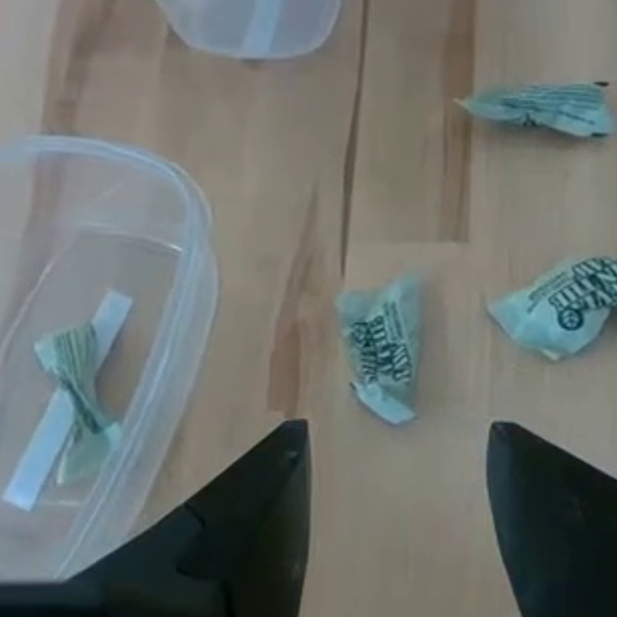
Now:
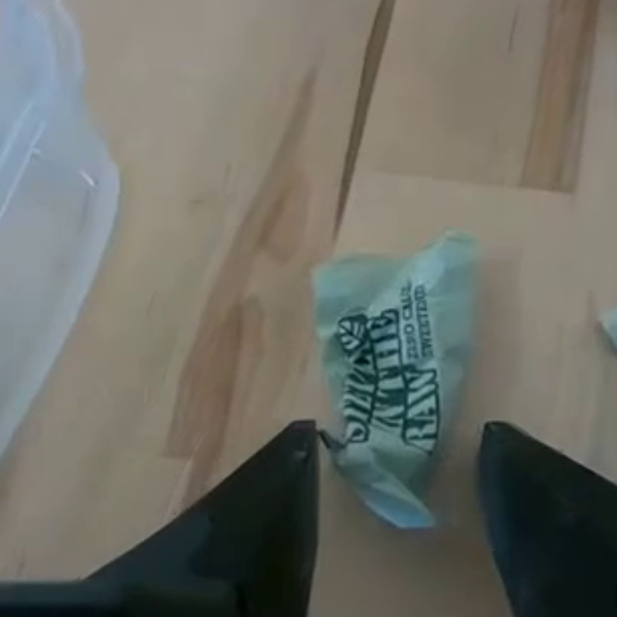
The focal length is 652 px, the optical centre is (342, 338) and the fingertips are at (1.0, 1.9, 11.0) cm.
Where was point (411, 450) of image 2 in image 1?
[399, 383]
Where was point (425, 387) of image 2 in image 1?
[401, 353]
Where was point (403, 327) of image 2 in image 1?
[386, 324]
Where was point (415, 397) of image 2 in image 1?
[397, 359]
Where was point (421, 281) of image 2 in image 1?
[392, 299]
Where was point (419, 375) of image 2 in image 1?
[398, 348]
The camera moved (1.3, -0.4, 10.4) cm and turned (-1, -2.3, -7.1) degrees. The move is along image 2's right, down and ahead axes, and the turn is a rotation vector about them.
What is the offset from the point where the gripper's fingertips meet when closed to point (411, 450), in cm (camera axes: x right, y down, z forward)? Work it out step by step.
Match in image 1: (399, 383)
Lens distortion: small
With the camera's turn undone = (399, 383) rotated by (1, 2.3, 7.1) degrees = (420, 380)
Shift in y = 380 − 450 = -70 px
Pixels from centre = 380 − 338 = 42 px
Depth = (focal length × move down − pixels from centre × move ahead) ÷ shift = (652 × (-0.4) − 42 × 10.4) ÷ (-70) = (-260.8 − 436.8) ÷ (-70) = -697.6 ÷ (-70) = 10.0 cm
Right of the camera = (x − centre x) × depth ÷ focal length = (411 − 342) × 10.0 ÷ 652 = 1.1 cm
Down from the camera = (y − centre y) × depth ÷ focal length = (450 − 338) × 10.0 ÷ 652 = 1.7 cm
From the fingertips = (right, down, depth) − fingertips = (1.1, 1.7, 10.0) − (1.0, 1.9, 11.0) = (0.1, -0.2, -1.0) cm
Between the fingers? yes
